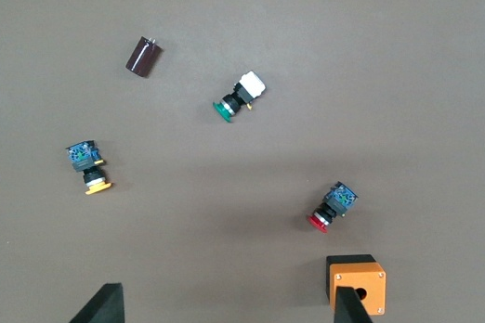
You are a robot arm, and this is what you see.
(1) Looking through the gripper camera, what's the vertical distance between the gripper's aim line and the maroon cylinder in centimeters? No need to be exact. Don't use digits.
Solution: up seventeen centimetres
(2) Which direction and how far sideways to align the fingertips with the maroon cylinder in centimeters? No need to be exact. Don't use digits.
Solution: left fifteen centimetres
(3) How much does the wrist need to advance for the fingertips to be even with the maroon cylinder in centimeters? No need to be exact. Don't use digits.
Solution: thirty-seven centimetres
